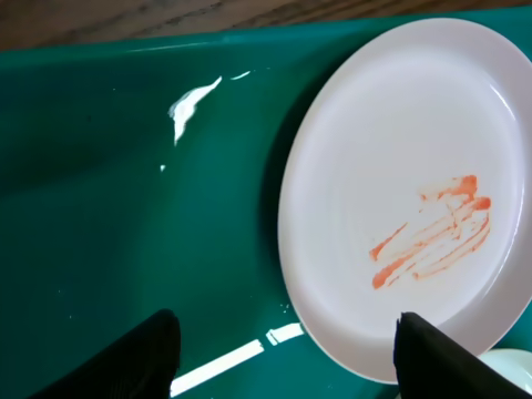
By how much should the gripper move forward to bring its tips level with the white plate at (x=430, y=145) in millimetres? Along the gripper's pointing direction, the white plate at (x=430, y=145) lies ahead of the fingertips by 118 mm.
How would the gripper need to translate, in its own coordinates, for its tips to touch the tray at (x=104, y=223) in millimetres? The hand-frame displacement from the fingertips to the tray is 73 mm to the left, 0 mm up and 55 mm forward.
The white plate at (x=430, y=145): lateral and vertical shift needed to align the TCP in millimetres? Aiming the tool tip at the white plate at (x=430, y=145) without moving forward requires 78 mm to the right and 13 mm up.
